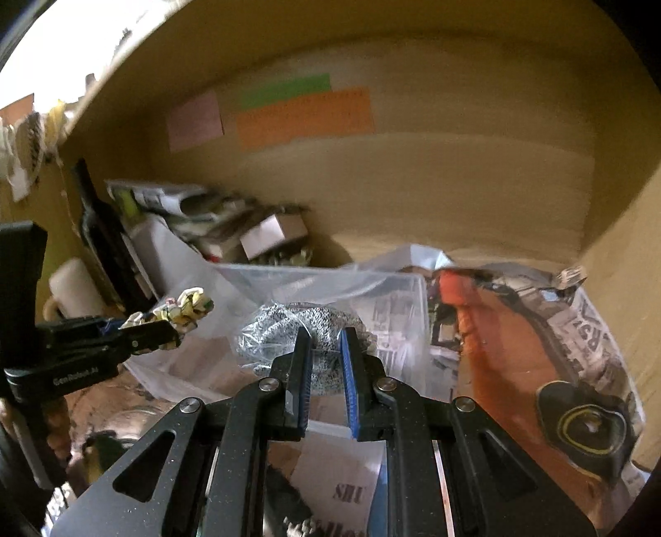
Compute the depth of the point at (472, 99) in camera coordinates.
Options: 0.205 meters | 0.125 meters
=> 0.205 meters
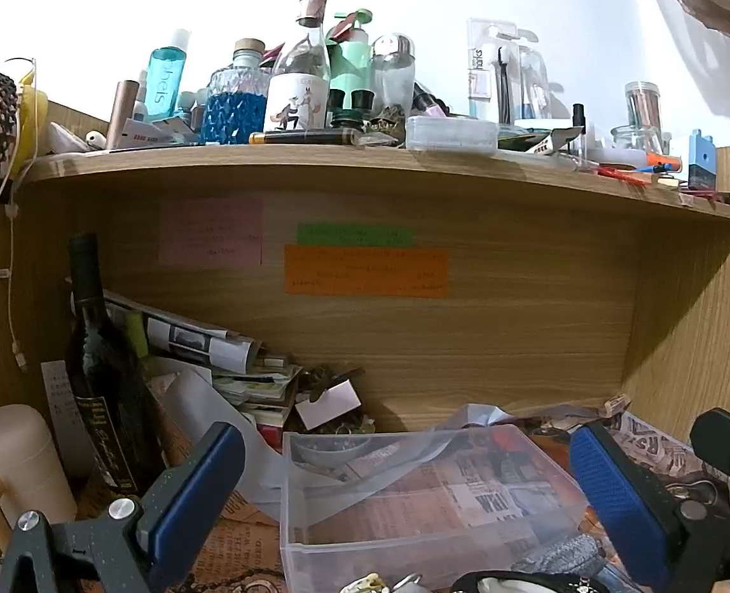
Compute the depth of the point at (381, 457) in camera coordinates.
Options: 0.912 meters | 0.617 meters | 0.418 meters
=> 0.418 meters
